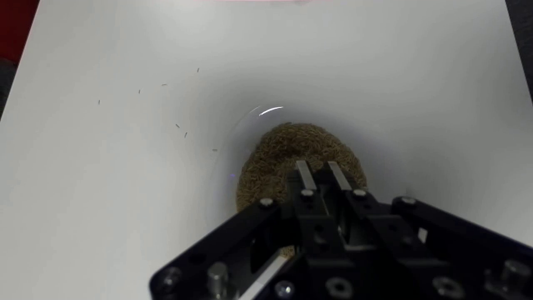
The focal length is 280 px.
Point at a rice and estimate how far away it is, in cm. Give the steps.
Position in the image: (260, 177)
Edge pixels: (241, 171), (352, 150)
Size in pixels = sqrt((352 - 241)^2 + (171 - 150)^2) = 113 px
True size ≈ 13.6 cm
Depth = focal length * true size / size in pixels = 280 * 13.6 / 113 = 33.7 cm
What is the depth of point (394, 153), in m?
0.355
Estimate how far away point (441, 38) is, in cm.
39.3
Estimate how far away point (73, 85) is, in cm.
44.7
